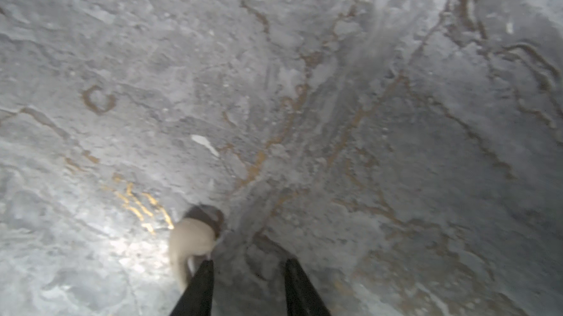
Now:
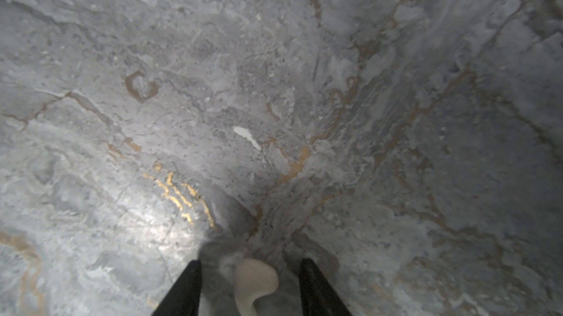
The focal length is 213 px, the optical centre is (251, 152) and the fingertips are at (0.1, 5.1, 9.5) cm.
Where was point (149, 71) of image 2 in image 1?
[107, 85]
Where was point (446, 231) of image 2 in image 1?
[396, 224]
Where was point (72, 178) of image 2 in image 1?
[27, 194]
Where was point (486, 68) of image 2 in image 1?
[417, 74]
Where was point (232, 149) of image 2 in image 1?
[191, 157]
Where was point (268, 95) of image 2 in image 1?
[224, 104]
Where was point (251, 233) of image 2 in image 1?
[213, 238]
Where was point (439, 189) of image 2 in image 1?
[386, 184]
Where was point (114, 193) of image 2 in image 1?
[71, 208]
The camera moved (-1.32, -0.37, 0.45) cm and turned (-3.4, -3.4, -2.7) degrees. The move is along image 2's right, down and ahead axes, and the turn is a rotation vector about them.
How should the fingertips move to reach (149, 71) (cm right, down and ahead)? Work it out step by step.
In image 1: (107, 85)
Lens distortion: small
Without the rotation = (107, 85) rotated by (3.4, 3.4, 2.7) degrees = (125, 67)
Parallax in x = 125 − 149 = -24 px
Pixels from centre = 125 − 251 = -126 px
Depth = (focal length × move right − pixels from centre × move ahead) ÷ parallax = (213 × (-1.32) − (-126) × 0.45) ÷ (-24) = (-281.16 − (-56.7)) ÷ (-24) = -224.46 ÷ (-24) = 9.4 cm
Right of the camera ≈ -4.5 cm
Down from the camera ≈ -3.3 cm
Offset = (right, down, depth) − fingertips = (-4.5, -3.3, 9.4) − (0.1, 5.1, 9.5) = (-4.6, -8.4, -0.1) cm
Between the fingers? no
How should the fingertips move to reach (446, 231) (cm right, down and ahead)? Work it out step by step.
In image 1: (396, 224)
Lens distortion: small
Without the rotation = (396, 224) rotated by (3.4, 3.4, 2.7) degrees = (409, 220)
Parallax in x = 409 − 446 = -37 px
Pixels from centre = 409 − 251 = 158 px
Depth = (focal length × move right − pixels from centre × move ahead) ÷ parallax = (213 × (-1.32) − 158 × 0.45) ÷ (-37) = (-281.16 − 71.1) ÷ (-37) = -352.26 ÷ (-37) = 9.5 cm
Right of the camera ≈ 8.7 cm
Down from the camera ≈ 3.3 cm
Offset = (right, down, depth) − fingertips = (8.7, 3.3, 9.5) − (0.1, 5.1, 9.5) = (8.6, -1.8, 0.0) cm
Between the fingers? no
